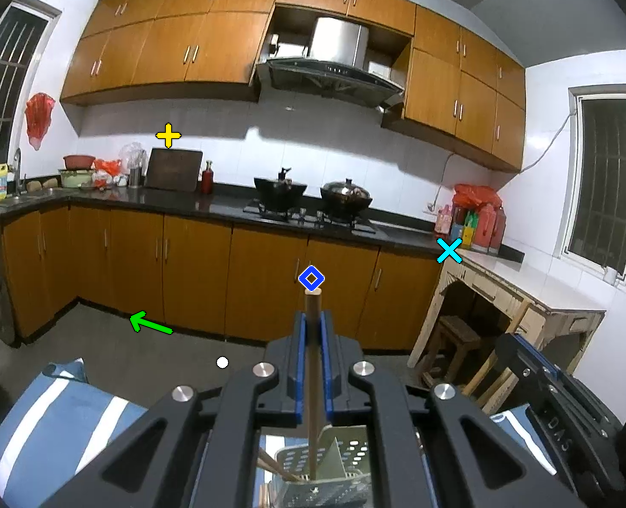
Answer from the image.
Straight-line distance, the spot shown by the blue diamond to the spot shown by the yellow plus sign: 147 cm.
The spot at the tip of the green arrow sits 138 cm from the camera.
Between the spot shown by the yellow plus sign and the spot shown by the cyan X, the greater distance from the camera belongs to the spot shown by the yellow plus sign.
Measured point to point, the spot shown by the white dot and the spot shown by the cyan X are 139 cm apart.
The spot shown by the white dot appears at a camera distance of 127 cm.
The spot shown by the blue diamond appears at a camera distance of 137 cm.
